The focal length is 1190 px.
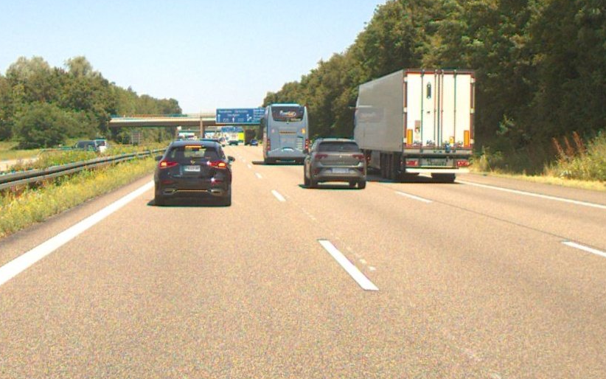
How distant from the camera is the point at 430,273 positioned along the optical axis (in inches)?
559

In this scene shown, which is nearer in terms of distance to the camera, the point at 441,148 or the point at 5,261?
the point at 5,261

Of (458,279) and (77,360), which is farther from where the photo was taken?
(458,279)

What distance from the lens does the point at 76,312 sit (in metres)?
10.6

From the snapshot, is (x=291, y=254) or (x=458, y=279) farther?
(x=291, y=254)

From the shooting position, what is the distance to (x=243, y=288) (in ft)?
41.1

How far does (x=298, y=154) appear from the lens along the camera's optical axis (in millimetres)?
71029

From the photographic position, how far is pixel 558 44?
57.2 metres

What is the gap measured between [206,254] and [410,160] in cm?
2719

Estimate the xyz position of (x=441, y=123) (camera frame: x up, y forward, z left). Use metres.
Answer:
(2.24, 42.66, -4.91)

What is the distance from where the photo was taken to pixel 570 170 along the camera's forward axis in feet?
162

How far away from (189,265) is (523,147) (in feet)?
176

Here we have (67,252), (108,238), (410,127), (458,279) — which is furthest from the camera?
(410,127)

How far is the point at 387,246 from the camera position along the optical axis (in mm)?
17841

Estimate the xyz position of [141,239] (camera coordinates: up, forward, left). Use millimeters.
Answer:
(-741, 18611, 2544)

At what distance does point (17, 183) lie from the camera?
2817 cm

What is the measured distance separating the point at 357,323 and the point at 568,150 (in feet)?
145

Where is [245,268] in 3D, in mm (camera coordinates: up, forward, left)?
(-914, 14432, 701)

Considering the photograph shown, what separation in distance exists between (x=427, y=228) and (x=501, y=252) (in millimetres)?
4303

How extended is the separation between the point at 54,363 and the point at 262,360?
145 centimetres

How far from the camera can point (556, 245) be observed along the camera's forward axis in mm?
18269

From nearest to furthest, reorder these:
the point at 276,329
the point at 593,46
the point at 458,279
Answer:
the point at 276,329, the point at 458,279, the point at 593,46

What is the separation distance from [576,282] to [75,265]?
5926 mm
